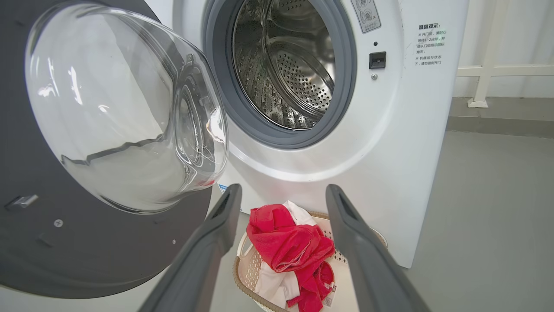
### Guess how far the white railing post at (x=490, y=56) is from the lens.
Estimated at 30.9in.

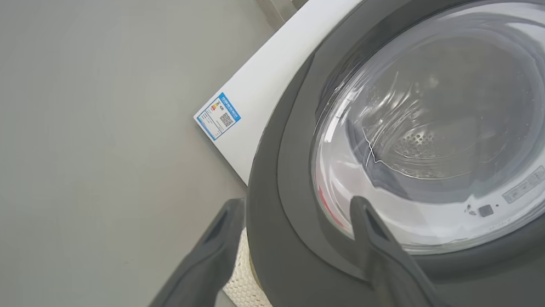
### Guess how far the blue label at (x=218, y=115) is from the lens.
Estimated at 24.4in.

